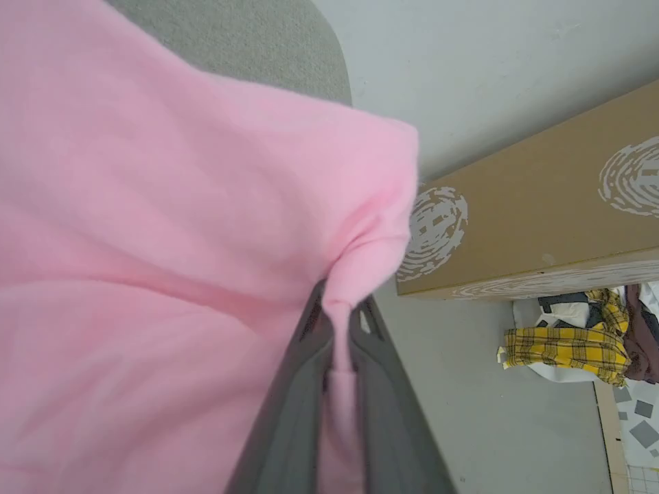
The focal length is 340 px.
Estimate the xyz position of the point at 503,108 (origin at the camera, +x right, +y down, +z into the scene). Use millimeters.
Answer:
(307, -245, 583)

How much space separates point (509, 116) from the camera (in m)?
0.60

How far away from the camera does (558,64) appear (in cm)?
48.7

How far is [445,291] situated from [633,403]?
47.29 inches

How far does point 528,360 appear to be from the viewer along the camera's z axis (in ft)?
2.92

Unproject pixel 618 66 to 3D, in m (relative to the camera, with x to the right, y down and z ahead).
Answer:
(0.440, -0.275, 0.481)

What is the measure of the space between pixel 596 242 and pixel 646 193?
0.09 m

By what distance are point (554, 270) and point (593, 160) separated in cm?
17.7

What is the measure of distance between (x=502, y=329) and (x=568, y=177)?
1.898 ft

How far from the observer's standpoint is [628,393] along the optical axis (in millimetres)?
1235

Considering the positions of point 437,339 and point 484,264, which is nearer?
point 484,264

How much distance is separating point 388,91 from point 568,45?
0.863 feet

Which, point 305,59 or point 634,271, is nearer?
point 305,59

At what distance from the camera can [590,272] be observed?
1.830 feet

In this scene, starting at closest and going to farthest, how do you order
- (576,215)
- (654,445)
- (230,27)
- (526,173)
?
(230,27)
(576,215)
(526,173)
(654,445)

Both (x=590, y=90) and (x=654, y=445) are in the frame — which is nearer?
(x=590, y=90)

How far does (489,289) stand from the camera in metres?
0.68

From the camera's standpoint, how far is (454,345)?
807 millimetres

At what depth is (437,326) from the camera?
784mm

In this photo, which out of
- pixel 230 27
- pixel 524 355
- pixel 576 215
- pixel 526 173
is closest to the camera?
pixel 230 27

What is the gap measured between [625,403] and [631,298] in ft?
2.43

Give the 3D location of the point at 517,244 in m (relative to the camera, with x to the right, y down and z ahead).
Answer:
(0.314, -0.004, 0.552)

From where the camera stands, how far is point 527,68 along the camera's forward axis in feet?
1.64
